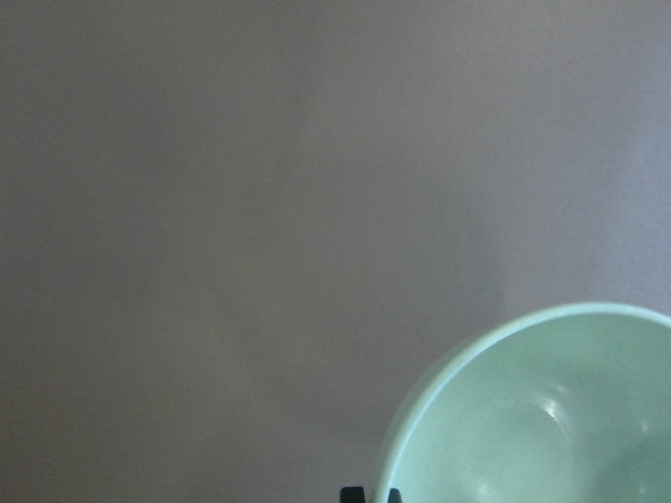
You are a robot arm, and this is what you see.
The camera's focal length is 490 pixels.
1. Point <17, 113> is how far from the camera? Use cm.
22.1
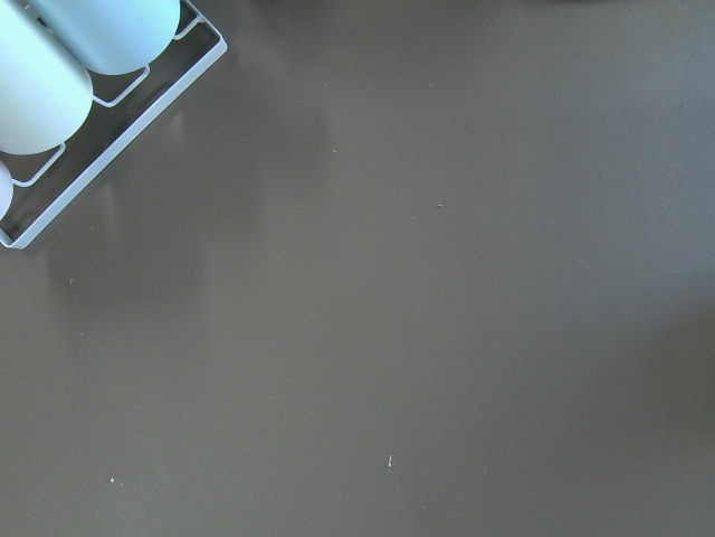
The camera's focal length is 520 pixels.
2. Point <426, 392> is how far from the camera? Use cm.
38.3
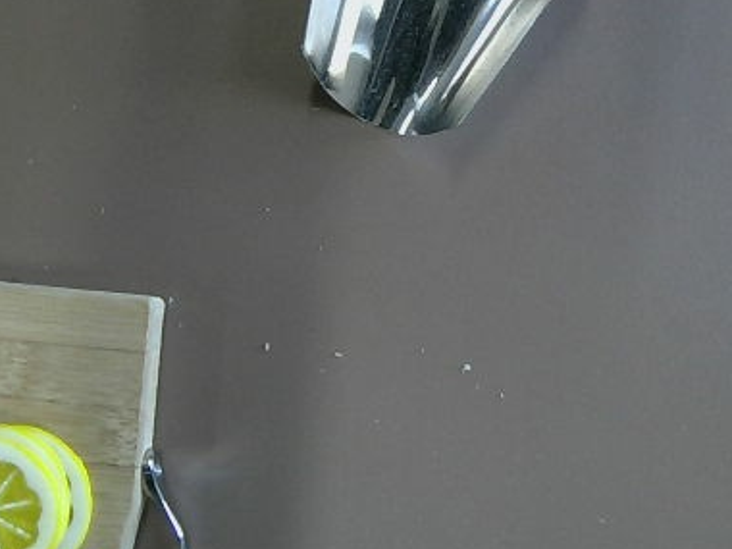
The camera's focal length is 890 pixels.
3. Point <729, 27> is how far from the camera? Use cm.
34.3
